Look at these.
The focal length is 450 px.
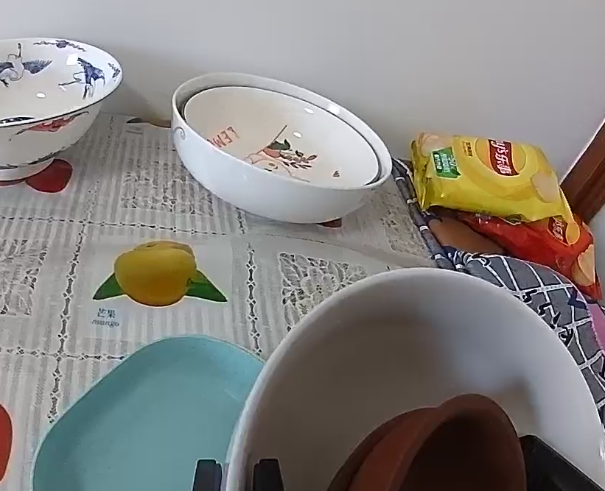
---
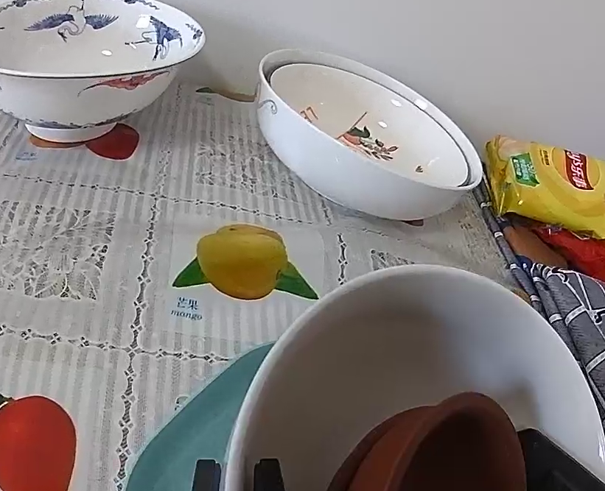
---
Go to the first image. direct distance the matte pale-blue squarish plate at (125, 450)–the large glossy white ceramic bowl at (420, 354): 5.9 inches
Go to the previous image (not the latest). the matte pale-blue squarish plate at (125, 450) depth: 7.5 inches
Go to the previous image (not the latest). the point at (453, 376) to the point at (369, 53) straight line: 17.0 inches
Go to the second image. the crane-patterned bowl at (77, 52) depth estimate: 13.2 inches
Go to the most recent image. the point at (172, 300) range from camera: 9.3 inches
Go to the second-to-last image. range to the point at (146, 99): 17.7 inches
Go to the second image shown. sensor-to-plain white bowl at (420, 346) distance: 5.3 inches
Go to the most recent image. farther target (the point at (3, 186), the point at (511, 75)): The point at (511, 75)
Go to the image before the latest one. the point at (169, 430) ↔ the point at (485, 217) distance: 16.5 inches
